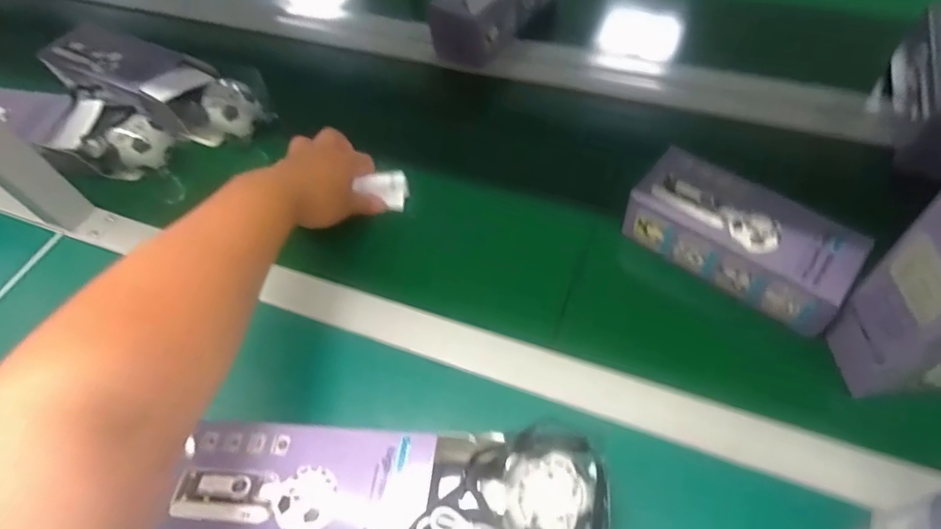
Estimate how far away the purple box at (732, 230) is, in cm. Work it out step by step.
Opposite edges: (633, 187), (847, 294)
True size ≈ 22.2 cm
Size in pixels = sqrt((847 - 633)^2 + (294 - 187)^2) = 239 px
Focal length ≈ 530 px
Distance from the camera = focal length * true size / size in pixels = 530 * 22.2 / 239 = 49.2 cm
